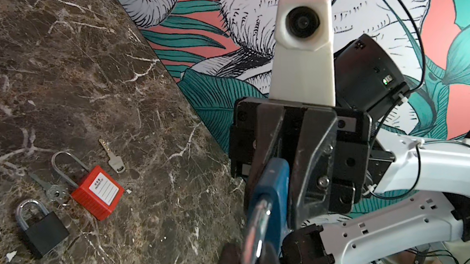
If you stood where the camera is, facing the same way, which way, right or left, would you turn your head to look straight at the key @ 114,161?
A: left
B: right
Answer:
A
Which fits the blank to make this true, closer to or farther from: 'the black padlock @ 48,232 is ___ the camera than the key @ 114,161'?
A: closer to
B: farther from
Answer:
A
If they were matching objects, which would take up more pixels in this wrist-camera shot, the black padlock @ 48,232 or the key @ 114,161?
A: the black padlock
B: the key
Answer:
A
